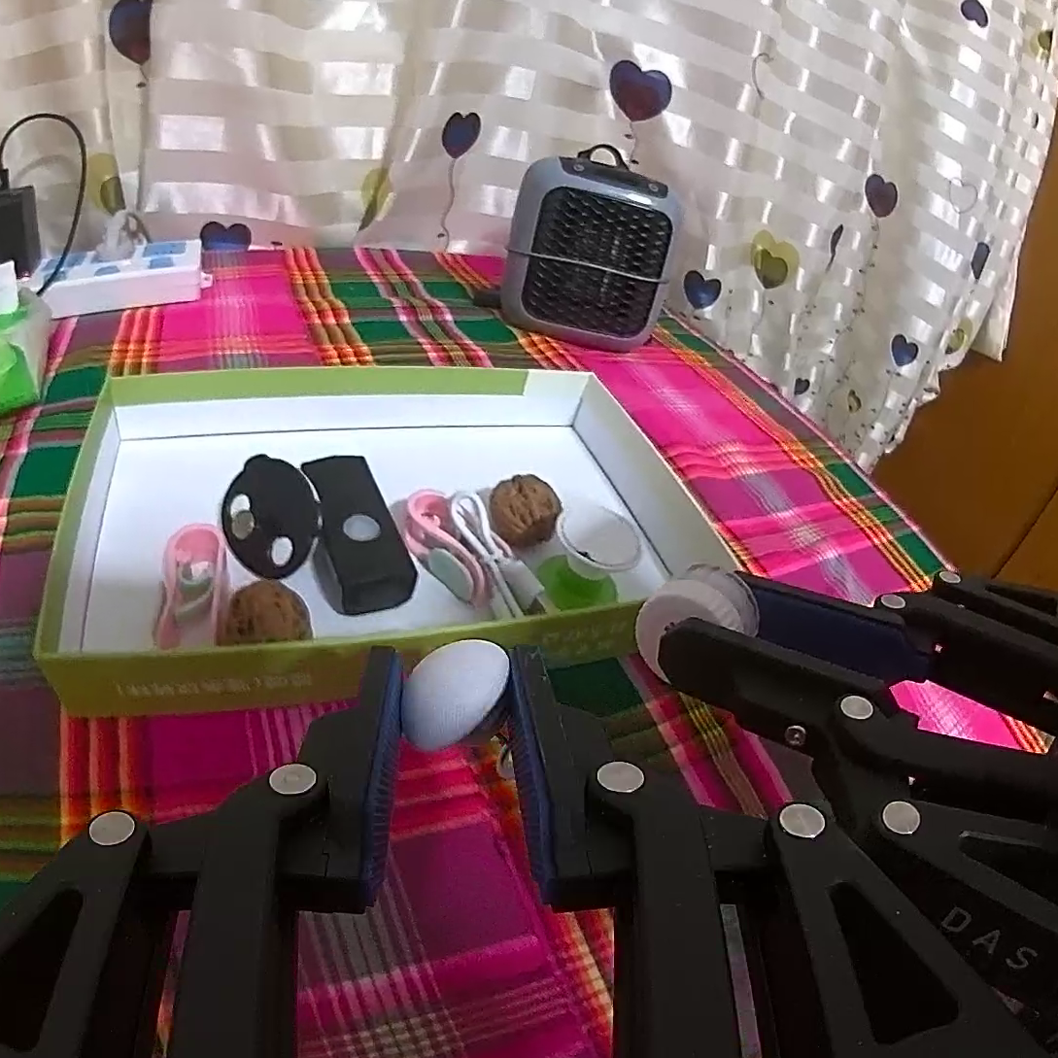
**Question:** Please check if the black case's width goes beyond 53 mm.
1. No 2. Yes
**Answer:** 1

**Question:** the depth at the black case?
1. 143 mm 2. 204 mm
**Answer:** 2

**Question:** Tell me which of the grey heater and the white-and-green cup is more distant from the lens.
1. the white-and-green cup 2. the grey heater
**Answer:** 2

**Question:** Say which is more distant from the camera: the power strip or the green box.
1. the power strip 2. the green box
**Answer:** 1

